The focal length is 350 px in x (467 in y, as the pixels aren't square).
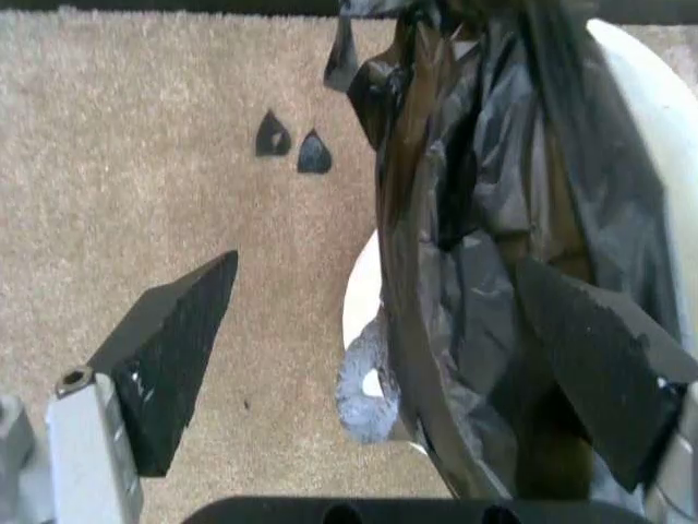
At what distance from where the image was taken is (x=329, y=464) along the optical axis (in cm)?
39.9

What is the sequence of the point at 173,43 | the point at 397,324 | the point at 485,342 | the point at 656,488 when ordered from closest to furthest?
the point at 656,488 < the point at 485,342 < the point at 397,324 < the point at 173,43

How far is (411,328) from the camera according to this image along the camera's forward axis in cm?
18.9

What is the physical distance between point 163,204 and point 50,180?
4.48 inches

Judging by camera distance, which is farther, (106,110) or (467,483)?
(106,110)

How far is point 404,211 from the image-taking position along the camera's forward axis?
0.20 m

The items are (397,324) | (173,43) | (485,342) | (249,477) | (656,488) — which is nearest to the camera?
(656,488)

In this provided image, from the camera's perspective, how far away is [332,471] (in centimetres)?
39.8

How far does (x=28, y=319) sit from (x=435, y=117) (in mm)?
421

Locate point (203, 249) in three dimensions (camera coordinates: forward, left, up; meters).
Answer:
(0.413, 0.169, 0.013)

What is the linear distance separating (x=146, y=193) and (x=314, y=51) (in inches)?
10.30

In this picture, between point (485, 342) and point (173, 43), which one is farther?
point (173, 43)

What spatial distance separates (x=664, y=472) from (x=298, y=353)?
14.63 inches

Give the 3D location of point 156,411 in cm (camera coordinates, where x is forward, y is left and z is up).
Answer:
(8.0, 4.3, -2.5)

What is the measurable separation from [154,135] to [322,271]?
0.23m

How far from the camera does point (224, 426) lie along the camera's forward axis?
38.0cm

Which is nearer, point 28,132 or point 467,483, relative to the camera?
point 467,483

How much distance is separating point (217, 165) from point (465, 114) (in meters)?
0.33

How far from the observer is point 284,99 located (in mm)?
469

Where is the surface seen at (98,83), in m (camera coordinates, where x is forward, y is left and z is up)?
(0.407, 0.291, 0.158)

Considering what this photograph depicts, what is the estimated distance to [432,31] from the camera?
0.22 metres

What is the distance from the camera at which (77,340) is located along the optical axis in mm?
365

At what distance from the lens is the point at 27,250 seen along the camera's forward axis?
36.5cm
